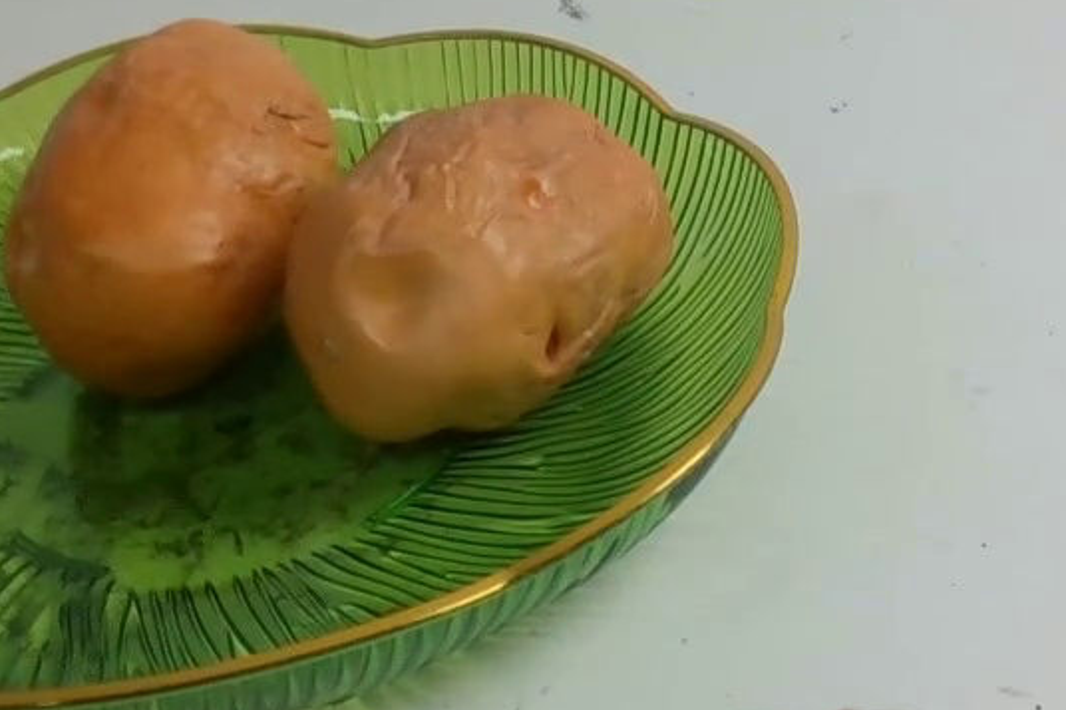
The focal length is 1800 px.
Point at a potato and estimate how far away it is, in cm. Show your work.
Pixel: (482, 249)
Endpoints: (318, 391), (619, 138)
Size in the image = sqrt((619 - 318)^2 + (391 - 138)^2) = 393 px
Real size ≈ 8.6 cm
Distance = focal length * real size / size in the image = 1800 * 8.6 / 393 = 39.4 cm
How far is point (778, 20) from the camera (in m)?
0.58
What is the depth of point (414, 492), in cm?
38.2
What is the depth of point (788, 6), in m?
0.59
